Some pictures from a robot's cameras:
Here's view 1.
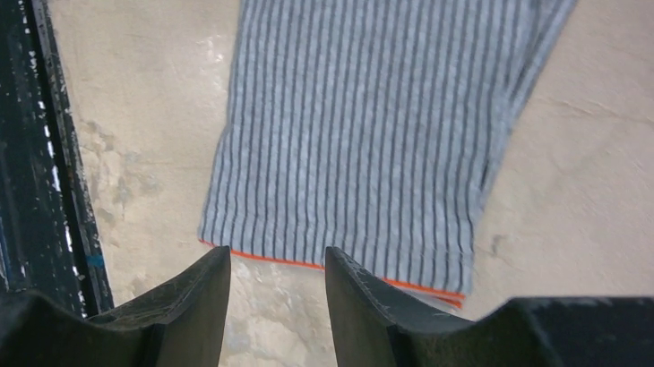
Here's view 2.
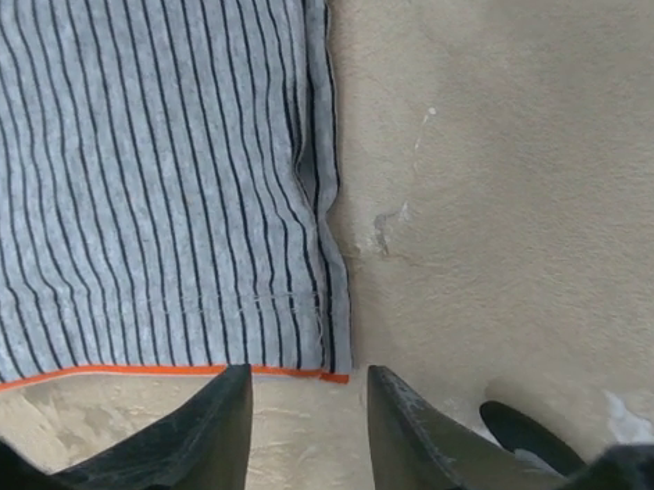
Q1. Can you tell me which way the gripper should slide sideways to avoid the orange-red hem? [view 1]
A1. Left.

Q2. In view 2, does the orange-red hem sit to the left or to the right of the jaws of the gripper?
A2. Left.

